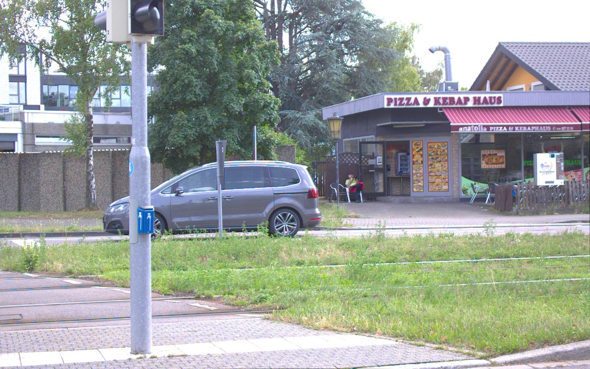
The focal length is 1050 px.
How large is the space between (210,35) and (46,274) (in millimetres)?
18997

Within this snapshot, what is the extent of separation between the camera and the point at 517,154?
44.1 m

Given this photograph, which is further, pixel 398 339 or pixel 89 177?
pixel 89 177

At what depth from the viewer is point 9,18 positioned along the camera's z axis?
34457 millimetres

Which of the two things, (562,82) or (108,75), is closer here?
(108,75)

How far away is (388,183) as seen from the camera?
40.2 m

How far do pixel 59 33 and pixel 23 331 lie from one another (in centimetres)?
2726

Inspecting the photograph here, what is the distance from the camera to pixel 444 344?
27.3 feet

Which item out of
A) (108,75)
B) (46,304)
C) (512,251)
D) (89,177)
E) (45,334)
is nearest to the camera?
(45,334)

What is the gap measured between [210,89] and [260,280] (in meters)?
20.8

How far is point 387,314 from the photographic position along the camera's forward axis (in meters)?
9.66

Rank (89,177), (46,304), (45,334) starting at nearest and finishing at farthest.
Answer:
(45,334), (46,304), (89,177)

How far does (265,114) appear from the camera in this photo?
109 feet

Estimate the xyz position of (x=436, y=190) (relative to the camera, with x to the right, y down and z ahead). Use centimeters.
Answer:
(534, 37, 3929)

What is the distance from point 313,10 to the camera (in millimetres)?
63019

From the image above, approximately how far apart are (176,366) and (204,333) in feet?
5.15

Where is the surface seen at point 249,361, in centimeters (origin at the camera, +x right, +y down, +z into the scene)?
(-32, 132, 776)

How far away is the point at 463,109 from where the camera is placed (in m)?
37.2

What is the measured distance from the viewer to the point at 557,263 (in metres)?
16.1

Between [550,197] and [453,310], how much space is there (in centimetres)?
2498

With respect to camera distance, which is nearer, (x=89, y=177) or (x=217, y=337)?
(x=217, y=337)

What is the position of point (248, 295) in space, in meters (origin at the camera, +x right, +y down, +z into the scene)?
(-0.50, 1.30, 11.98)

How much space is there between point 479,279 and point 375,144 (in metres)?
32.4
